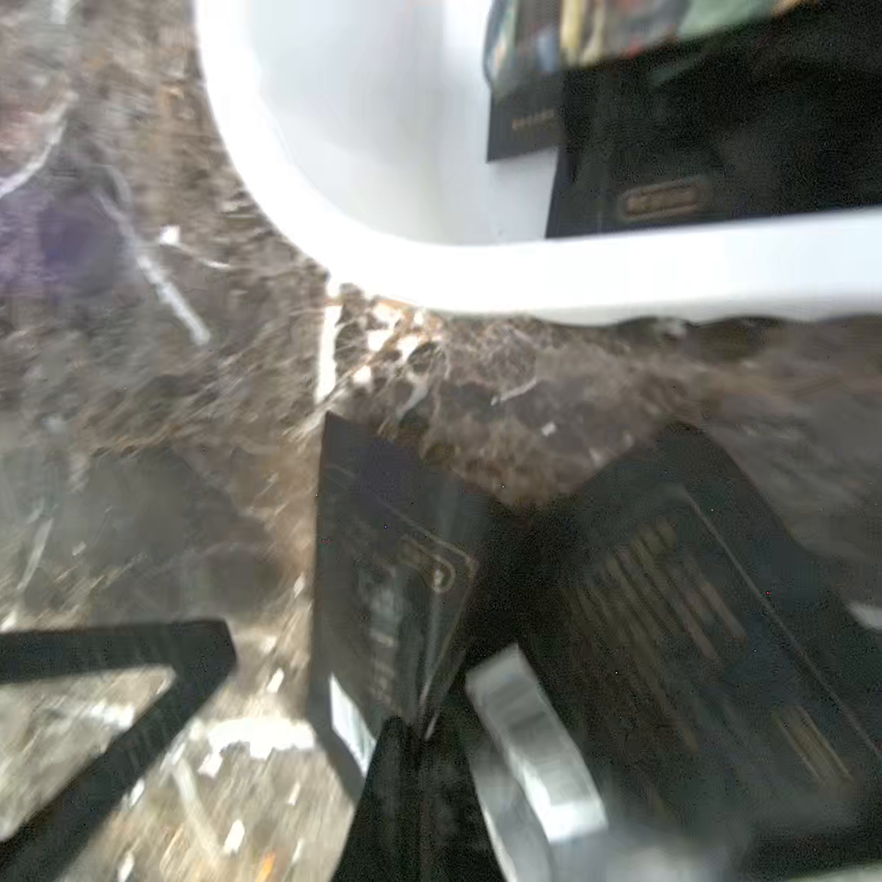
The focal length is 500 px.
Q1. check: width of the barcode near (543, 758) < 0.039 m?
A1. Yes.

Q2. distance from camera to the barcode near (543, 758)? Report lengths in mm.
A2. About 115 mm.

